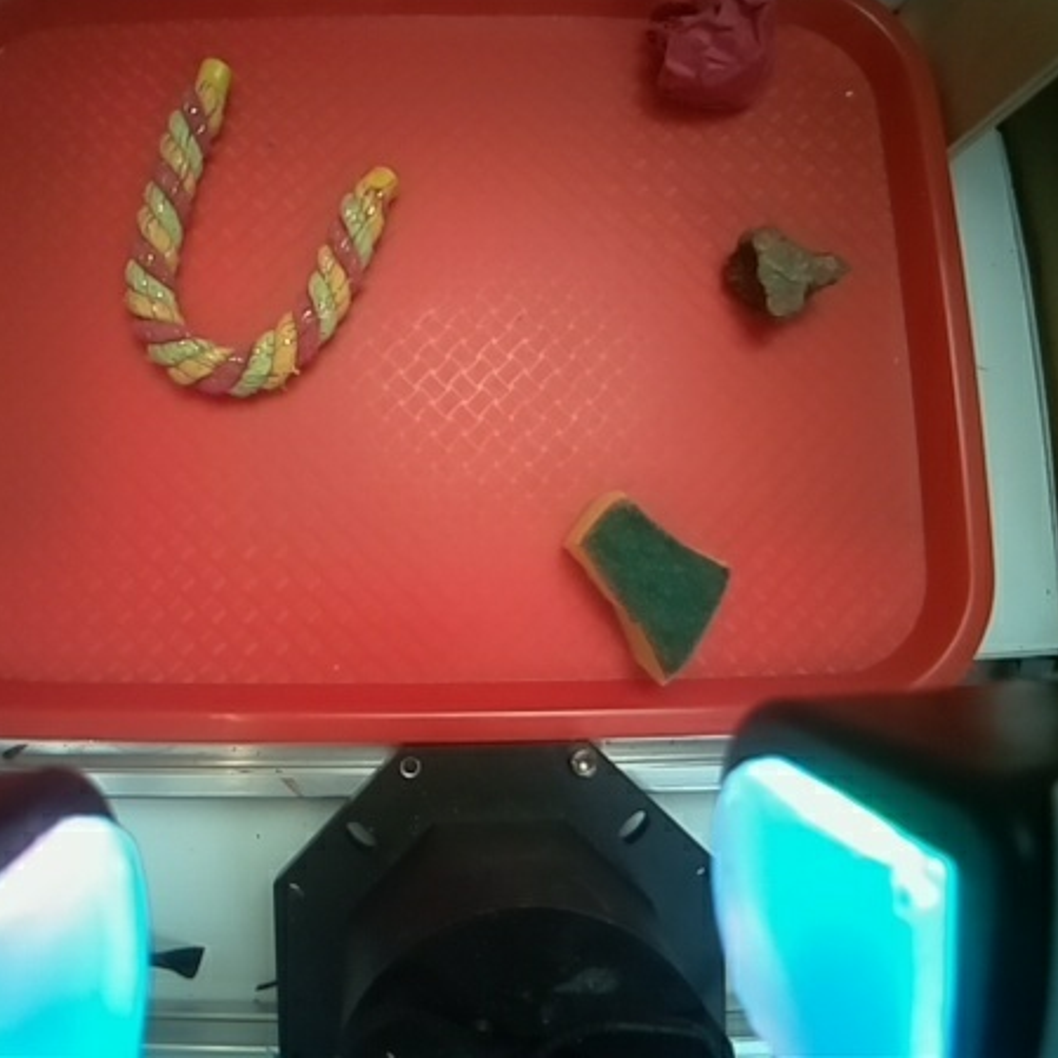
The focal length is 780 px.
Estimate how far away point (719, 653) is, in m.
0.29
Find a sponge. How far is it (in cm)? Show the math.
Location: (649, 583)
Edge pixels: (568, 538), (705, 633)
Apparent span = sqrt((705 - 568)^2 + (633 - 538)^2) = 167 px
Physical span ≈ 5.7 cm
Distance = focal length * physical span / apparent span = 780 * 5.7 / 167 = 26.6 cm
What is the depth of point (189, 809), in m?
0.28
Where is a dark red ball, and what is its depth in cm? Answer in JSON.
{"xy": [715, 38], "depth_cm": 27.9}
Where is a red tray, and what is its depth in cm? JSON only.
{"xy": [430, 705], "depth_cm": 28.0}
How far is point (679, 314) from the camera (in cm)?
30.5
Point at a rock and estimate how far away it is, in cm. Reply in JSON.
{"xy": [783, 272], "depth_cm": 27.8}
